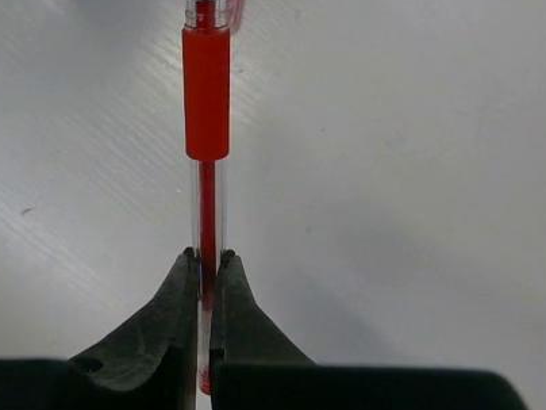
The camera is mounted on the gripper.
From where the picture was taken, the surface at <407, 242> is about 0.279 m away.
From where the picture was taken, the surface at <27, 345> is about 0.281 m away.
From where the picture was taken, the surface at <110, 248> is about 0.277 m away.
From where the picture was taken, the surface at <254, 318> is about 0.097 m away.
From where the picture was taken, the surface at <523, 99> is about 0.273 m away.
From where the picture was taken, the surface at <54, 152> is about 0.272 m away.
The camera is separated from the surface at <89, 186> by 0.274 m.
